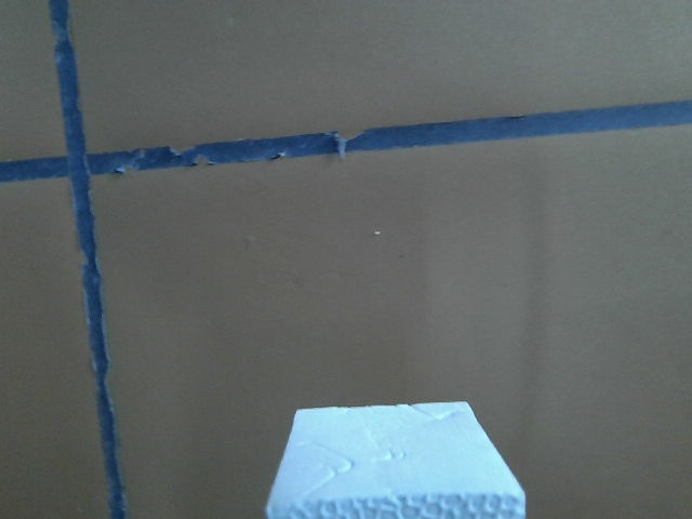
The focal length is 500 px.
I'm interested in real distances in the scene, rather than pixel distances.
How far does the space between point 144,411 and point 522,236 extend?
19.8 cm

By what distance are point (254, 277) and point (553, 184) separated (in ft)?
0.46

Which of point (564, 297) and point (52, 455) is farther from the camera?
point (52, 455)

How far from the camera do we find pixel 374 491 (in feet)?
0.28

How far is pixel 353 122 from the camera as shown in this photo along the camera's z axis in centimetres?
22.6

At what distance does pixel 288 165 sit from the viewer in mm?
230

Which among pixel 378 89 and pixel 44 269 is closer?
pixel 378 89

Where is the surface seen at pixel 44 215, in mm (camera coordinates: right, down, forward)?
(-147, -21, 243)

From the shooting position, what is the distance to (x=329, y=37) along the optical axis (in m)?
0.22

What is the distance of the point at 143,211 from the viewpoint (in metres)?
0.24

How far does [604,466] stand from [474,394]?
0.221 ft

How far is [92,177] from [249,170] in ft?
0.25

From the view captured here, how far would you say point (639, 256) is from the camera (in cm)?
21.9

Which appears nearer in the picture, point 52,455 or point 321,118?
point 321,118

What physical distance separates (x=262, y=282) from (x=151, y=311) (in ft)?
0.18

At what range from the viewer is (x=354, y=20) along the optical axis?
0.730ft

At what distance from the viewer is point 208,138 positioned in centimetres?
23.3

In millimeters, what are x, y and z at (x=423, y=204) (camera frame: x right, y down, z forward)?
(34, -24, 226)

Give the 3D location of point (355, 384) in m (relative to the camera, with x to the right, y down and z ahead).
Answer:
(0.004, 0.060, 0.235)

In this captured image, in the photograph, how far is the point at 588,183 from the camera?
0.22 metres

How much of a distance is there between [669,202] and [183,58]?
226mm
